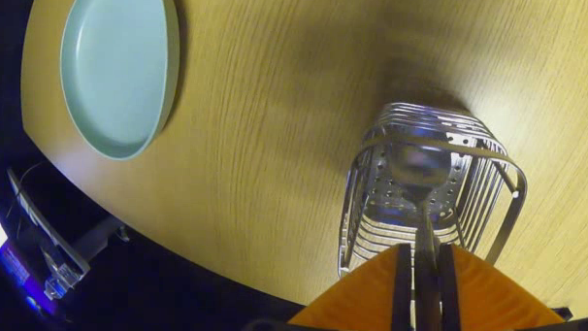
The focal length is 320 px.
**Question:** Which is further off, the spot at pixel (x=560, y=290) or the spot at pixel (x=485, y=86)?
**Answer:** the spot at pixel (x=560, y=290)

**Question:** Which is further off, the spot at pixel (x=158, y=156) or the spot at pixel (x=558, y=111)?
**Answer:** the spot at pixel (x=158, y=156)

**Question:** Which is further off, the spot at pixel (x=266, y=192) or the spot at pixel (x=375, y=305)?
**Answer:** the spot at pixel (x=266, y=192)

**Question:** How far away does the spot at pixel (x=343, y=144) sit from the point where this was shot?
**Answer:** 0.231 m

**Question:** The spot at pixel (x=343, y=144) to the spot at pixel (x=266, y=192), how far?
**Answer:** 0.088 m

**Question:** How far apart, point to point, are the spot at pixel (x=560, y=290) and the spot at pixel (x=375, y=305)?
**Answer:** 0.286 m

